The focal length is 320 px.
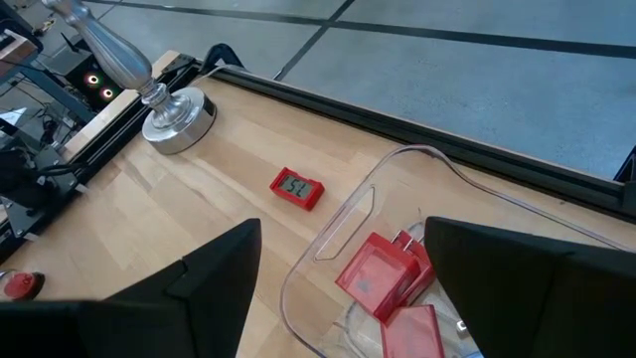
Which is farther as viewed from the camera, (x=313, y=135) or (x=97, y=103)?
(x=97, y=103)

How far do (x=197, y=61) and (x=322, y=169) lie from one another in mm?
423

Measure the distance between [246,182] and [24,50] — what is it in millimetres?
1647

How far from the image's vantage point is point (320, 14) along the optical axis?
2303mm

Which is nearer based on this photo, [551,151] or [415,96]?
[551,151]

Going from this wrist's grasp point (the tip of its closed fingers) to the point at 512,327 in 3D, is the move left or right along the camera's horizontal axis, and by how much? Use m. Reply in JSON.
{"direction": "right", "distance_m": 0.031}

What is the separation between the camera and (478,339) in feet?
0.264

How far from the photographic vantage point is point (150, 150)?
57.3 cm

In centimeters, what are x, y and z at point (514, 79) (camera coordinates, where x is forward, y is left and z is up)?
(142.4, -87.7, 43.6)

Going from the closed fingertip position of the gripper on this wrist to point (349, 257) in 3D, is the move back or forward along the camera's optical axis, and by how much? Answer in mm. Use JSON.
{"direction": "forward", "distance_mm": 227}

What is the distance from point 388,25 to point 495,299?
2.145 metres

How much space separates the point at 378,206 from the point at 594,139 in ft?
4.094

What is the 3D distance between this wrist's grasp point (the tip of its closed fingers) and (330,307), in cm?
23.3

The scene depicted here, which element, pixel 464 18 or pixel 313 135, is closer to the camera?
pixel 313 135

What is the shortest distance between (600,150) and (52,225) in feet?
5.196

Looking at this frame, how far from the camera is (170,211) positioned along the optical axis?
468mm

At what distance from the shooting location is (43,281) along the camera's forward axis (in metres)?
0.478

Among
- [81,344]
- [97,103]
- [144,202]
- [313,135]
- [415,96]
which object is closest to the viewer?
[81,344]

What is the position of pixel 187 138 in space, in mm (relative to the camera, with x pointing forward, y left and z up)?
(527, 212, 63)

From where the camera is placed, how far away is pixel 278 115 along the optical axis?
501 mm

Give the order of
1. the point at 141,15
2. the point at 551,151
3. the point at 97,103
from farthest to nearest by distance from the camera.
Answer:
the point at 141,15 > the point at 97,103 > the point at 551,151

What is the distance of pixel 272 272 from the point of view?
1.169ft

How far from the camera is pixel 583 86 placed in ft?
4.227

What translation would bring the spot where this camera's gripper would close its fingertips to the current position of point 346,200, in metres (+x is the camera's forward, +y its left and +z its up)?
(0.266, -0.023, -0.008)

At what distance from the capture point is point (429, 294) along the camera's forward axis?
0.948ft

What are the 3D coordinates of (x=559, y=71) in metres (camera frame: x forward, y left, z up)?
(1.364, -1.036, 0.452)

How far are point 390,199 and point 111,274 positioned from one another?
38.7 centimetres
